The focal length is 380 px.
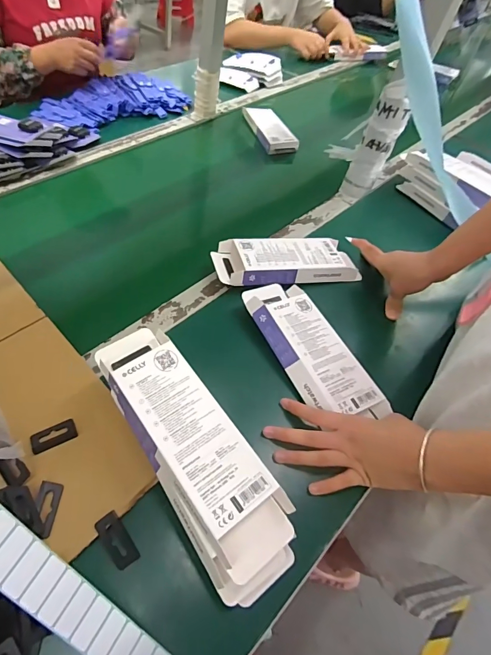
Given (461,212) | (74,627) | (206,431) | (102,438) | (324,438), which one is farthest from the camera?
(461,212)

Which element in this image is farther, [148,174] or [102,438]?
[148,174]

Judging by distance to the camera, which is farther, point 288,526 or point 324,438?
point 324,438

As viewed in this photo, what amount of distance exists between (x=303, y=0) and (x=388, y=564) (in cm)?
182.1

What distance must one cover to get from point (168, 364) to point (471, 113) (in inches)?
49.75

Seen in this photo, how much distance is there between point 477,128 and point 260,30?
32.55 inches

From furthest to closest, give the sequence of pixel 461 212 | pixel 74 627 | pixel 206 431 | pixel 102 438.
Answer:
pixel 461 212
pixel 102 438
pixel 206 431
pixel 74 627

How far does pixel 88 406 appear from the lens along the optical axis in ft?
1.387

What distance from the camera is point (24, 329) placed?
450 millimetres

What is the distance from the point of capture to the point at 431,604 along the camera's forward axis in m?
0.518

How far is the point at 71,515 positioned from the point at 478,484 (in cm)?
34.8

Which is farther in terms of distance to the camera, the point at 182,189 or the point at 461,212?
the point at 182,189

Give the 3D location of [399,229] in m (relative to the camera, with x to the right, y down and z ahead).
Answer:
(0.310, -0.213, 0.868)

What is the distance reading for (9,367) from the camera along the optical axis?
420mm

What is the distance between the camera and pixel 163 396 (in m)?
0.349

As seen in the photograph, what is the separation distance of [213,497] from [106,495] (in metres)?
0.125

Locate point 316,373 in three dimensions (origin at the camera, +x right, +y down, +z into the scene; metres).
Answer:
(0.078, 0.054, 0.486)

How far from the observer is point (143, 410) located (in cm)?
33.7

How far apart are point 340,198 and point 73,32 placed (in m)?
0.801

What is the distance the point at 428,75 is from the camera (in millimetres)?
463

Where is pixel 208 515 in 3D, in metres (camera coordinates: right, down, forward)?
(-0.035, 0.152, 0.309)

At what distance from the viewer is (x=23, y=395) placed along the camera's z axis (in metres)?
0.411

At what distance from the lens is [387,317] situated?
61.1cm
